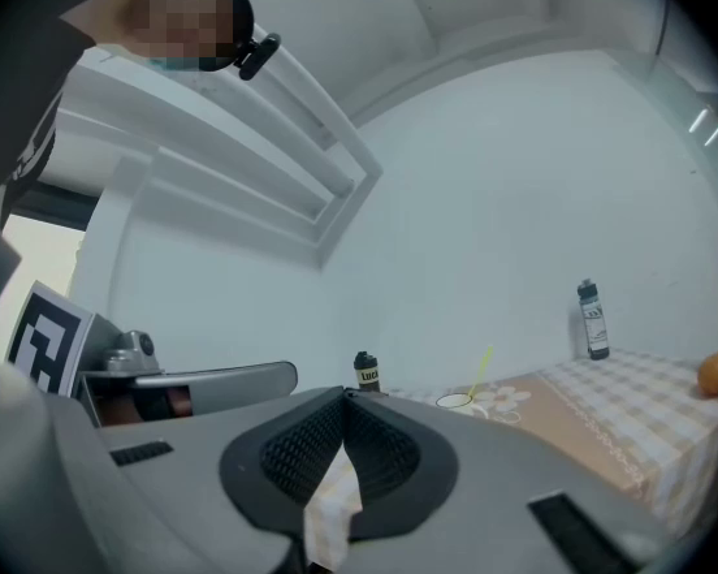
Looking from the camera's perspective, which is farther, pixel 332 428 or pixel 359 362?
pixel 359 362

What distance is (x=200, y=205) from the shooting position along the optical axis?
634mm

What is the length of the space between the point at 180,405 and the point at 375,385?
67.3cm

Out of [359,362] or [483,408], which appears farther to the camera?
[359,362]

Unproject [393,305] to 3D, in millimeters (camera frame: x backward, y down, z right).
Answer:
(-893, 83, 158)

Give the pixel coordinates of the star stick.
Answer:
[481,367]

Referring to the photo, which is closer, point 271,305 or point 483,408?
point 483,408

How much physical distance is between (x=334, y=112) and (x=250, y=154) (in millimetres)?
441

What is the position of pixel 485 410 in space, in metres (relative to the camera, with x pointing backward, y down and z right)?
(-0.434, 0.330, 0.350)

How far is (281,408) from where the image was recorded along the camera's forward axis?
75mm

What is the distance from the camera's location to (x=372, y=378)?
656 mm

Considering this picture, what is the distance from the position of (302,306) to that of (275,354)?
282mm

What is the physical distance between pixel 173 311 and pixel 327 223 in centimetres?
94.1

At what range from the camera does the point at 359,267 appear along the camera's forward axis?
101.4 cm

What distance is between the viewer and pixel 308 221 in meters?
1.20

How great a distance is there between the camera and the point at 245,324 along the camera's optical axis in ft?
2.21

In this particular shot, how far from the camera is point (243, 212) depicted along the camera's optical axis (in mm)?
809

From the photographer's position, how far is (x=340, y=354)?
39.32 inches
